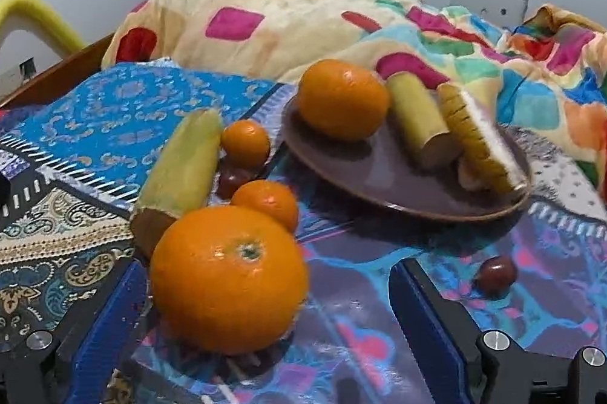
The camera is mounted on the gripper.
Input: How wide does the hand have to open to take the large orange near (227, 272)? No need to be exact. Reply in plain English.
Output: 57 mm, roughly.
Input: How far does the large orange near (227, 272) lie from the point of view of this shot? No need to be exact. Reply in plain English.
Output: Maybe 125 mm.
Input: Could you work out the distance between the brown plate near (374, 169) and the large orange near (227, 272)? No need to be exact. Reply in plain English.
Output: Roughly 154 mm in a straight line.
